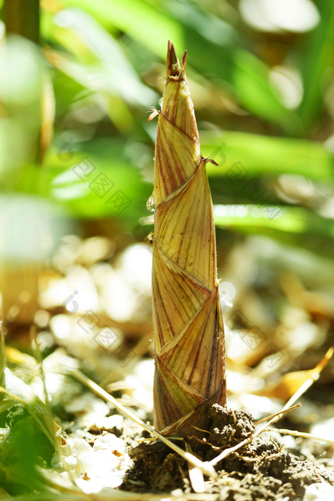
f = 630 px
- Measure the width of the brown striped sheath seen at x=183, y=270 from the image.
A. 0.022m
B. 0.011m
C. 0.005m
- A
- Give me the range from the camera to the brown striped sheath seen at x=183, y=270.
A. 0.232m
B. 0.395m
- A
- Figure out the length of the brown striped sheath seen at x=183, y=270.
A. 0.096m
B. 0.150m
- B
